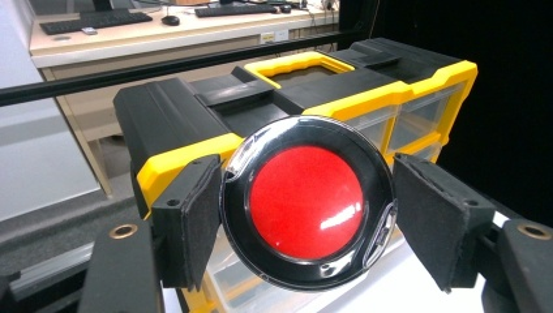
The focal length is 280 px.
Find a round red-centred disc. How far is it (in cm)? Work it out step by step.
Pixel: (305, 193)
Edges: (249, 202), (361, 202)
Size in pixels = 361 − 249 = 112 px
True size ≈ 3.3 cm
Distance from the camera = focal length × true size ÷ size in pixels = 280 × 3.3 ÷ 112 = 8.2 cm
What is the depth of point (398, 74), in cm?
34.5
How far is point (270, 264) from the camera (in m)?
0.08
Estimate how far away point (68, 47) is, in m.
1.09
